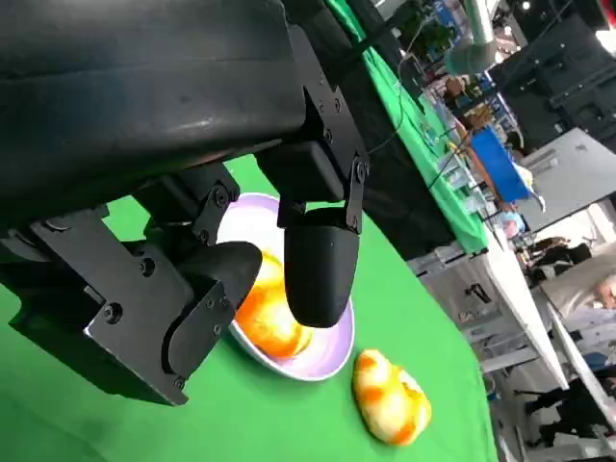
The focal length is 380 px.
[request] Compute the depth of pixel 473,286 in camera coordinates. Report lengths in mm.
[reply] 4057 mm.
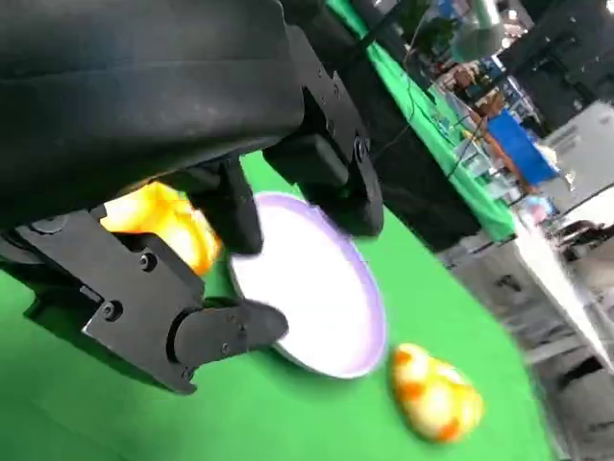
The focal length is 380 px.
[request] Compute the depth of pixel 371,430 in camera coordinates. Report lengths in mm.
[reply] 334 mm.
